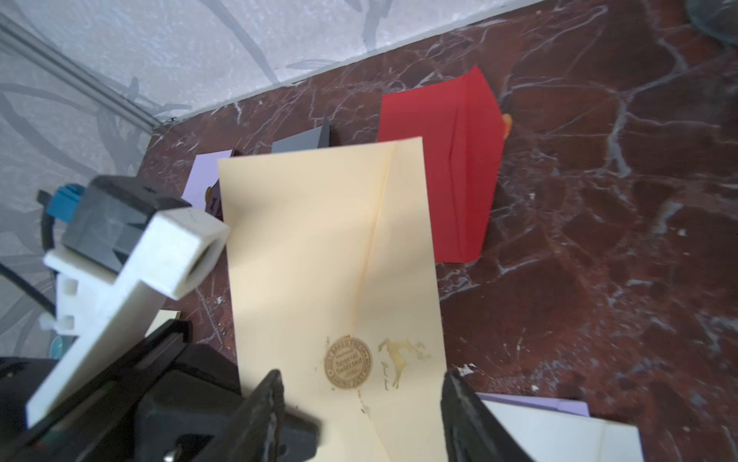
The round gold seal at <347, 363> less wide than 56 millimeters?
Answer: yes
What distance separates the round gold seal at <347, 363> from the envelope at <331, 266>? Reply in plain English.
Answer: Roughly 48 millimeters.
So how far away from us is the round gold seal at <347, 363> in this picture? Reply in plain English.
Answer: It's about 138 millimeters away.
